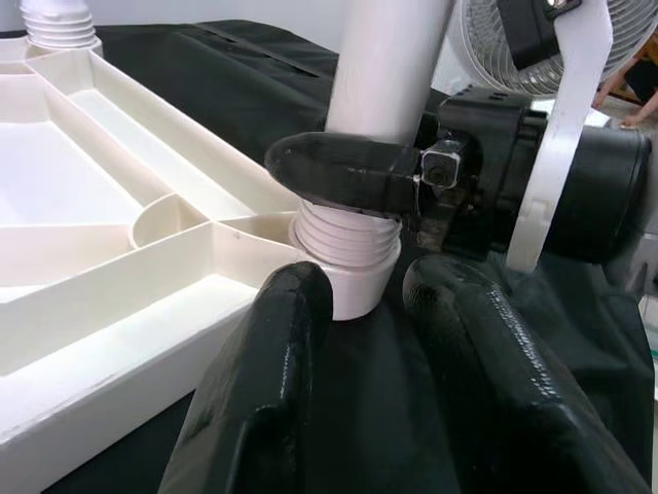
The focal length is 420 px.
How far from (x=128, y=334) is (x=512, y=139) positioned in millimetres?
158

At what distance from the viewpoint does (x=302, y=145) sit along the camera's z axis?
152 mm

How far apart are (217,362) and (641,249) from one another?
126mm

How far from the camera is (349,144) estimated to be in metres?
0.146

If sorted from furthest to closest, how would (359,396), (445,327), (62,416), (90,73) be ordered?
(90,73) → (359,396) → (62,416) → (445,327)

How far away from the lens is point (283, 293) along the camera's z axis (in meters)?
0.078

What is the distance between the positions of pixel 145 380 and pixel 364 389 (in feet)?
0.315

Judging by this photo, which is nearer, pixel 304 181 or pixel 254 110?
pixel 304 181

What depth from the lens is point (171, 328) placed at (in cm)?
17.4

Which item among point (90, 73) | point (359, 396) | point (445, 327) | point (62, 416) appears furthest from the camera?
point (90, 73)

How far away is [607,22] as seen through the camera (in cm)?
10.8

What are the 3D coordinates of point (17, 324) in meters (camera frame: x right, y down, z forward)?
(-0.107, 0.026, 0.141)

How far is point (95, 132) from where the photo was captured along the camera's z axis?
0.270m

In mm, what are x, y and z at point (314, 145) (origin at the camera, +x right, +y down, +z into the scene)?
(-7, -36, 150)

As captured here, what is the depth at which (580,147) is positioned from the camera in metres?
0.126

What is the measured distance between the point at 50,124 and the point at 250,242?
237 mm

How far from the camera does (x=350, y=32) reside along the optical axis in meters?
0.147

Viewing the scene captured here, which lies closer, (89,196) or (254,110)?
(89,196)

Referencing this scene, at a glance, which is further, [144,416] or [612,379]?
[612,379]

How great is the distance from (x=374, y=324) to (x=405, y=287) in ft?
0.409

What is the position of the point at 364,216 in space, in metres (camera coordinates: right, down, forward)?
(0.013, -0.012, 0.168)

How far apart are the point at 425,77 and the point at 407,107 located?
12mm

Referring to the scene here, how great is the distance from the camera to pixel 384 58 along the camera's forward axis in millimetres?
142
